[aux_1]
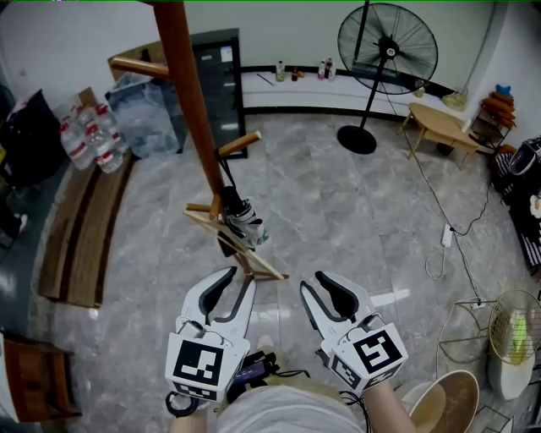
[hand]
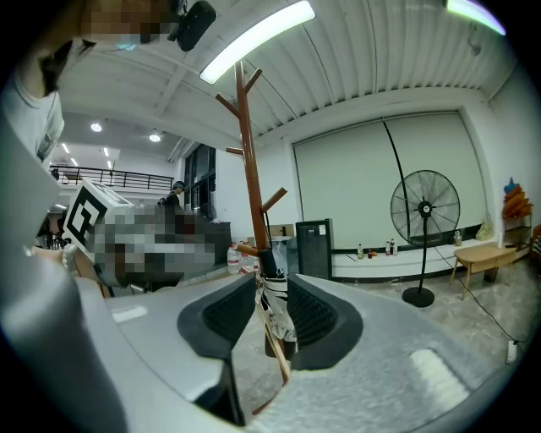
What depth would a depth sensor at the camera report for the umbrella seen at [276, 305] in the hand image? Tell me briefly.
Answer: Estimated at 0.25 m.
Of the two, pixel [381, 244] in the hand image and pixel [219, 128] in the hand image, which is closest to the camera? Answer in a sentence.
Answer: It's pixel [381, 244] in the hand image.
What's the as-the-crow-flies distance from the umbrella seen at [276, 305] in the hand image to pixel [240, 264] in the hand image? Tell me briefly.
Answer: About 1.83 m apart.
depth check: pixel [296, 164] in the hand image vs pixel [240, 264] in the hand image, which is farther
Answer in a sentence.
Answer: It would be pixel [296, 164] in the hand image.
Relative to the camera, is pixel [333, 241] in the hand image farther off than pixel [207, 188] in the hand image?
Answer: No.
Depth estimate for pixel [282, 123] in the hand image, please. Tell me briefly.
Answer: About 2.06 m.
